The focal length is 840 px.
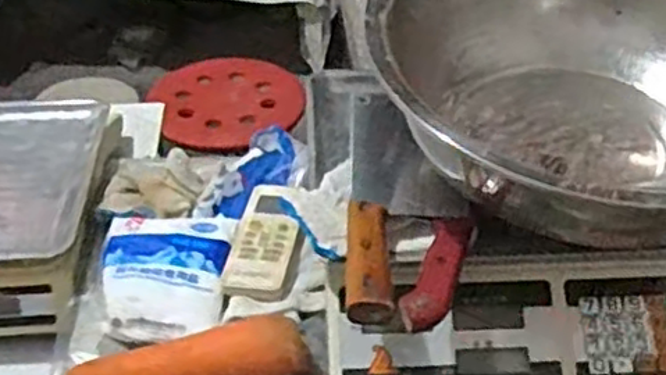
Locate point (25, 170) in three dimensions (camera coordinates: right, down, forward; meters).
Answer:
(-0.299, -0.017, 0.821)

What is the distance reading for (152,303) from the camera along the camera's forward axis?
695 millimetres

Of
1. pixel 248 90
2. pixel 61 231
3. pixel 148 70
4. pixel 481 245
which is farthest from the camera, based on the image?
pixel 148 70

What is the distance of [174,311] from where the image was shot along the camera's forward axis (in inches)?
27.45

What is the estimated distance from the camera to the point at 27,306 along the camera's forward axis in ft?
2.477

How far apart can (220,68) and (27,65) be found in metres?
0.833

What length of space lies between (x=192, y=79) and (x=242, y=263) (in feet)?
3.121

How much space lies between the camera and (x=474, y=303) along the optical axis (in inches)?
25.64

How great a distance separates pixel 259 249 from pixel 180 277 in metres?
0.075

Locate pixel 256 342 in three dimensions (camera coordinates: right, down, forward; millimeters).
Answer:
(-59, 120, 651)

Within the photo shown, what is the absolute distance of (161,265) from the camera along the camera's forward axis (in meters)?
0.723

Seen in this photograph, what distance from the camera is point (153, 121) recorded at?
1019 millimetres

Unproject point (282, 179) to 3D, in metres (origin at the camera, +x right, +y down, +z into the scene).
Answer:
(-0.050, -0.008, 0.842)

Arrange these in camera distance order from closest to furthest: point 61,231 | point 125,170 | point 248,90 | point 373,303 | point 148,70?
1. point 373,303
2. point 61,231
3. point 125,170
4. point 248,90
5. point 148,70

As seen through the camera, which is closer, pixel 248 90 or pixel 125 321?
pixel 125 321

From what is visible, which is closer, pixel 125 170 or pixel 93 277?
pixel 93 277

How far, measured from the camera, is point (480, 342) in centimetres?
64.2

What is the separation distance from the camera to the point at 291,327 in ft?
2.162

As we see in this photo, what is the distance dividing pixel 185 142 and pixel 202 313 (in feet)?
2.763

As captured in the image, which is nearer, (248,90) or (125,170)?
(125,170)

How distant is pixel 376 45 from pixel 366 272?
172 mm

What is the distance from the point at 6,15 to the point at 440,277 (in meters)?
1.852

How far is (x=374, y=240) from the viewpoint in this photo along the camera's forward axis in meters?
0.593
